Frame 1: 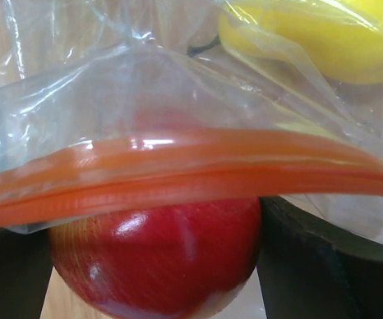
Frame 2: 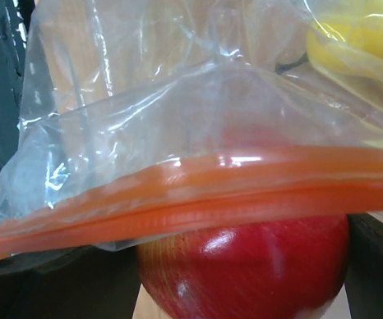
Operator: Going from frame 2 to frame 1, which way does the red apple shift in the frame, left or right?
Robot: left
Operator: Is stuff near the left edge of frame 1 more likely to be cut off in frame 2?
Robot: no
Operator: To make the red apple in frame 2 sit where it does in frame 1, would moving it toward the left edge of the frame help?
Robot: yes
